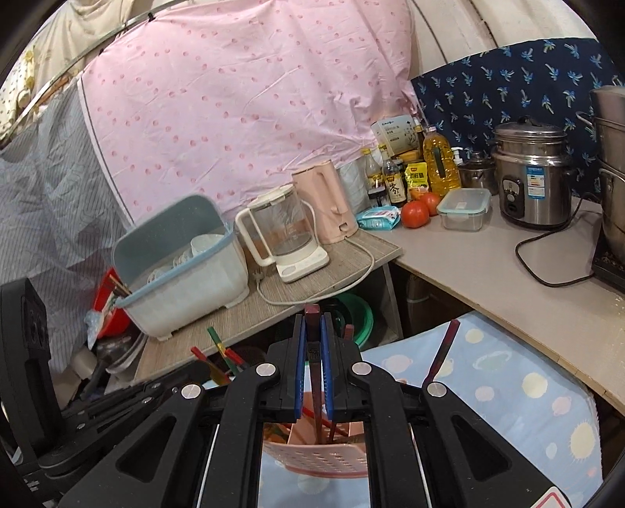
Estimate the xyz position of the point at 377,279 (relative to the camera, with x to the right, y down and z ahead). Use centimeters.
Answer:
(18.8, 4.9, 70.1)

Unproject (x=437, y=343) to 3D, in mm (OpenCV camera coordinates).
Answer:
(220, 143, 376)

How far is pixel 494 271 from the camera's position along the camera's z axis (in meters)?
0.40

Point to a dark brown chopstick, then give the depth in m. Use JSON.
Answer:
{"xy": [313, 324], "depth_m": 0.115}

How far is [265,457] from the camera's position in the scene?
0.29m

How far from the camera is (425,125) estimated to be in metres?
0.92

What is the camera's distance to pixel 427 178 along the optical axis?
744 millimetres

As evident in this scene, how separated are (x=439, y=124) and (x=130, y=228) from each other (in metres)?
1.33

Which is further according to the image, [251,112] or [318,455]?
[251,112]

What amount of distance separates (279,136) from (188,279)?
558 millimetres

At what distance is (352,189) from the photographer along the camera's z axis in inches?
36.51

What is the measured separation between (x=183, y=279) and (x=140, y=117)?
1.976 ft

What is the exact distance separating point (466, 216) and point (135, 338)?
41.95 inches

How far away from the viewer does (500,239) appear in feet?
1.55

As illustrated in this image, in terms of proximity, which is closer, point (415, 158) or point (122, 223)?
point (122, 223)

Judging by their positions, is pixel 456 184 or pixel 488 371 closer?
pixel 488 371

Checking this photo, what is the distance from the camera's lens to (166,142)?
2.049ft

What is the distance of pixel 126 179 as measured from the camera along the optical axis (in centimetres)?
61.2
